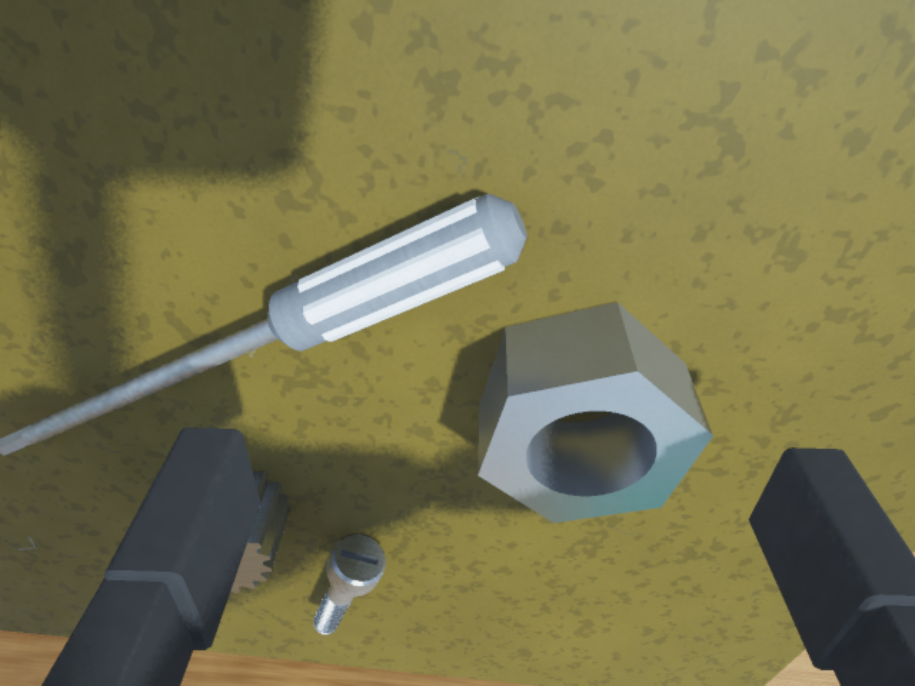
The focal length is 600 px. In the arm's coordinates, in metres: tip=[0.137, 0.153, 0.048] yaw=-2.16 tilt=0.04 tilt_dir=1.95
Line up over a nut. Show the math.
Nut: pixel (604, 448)
Where the gripper would land: (507, 432)
Gap right in the picture ≈ 0.023 m
Gap up in the picture ≈ -0.016 m
Picture right, in the arm's axes = (cos(yaw), sin(yaw)) = (cos(-2.16), sin(-2.16)) = (-0.556, -0.831)
Picture up, in the arm's axes = (-sin(yaw), cos(yaw)) = (0.831, -0.556)
Move = gap right × picture right + gap up × picture up = 0.023 × (-0.556, -0.831) + (-0.016) × (0.831, -0.556) = (-0.026, -0.010) m
Goal = tip + move = (0.137, 0.153) + (-0.026, -0.010) = (0.111, 0.143) m
Distance to move = √((-0.026)² + (-0.010)²) = 0.028 m
Already lined up (within 0.02 m)? 0.028 ≥ 0.02, so no
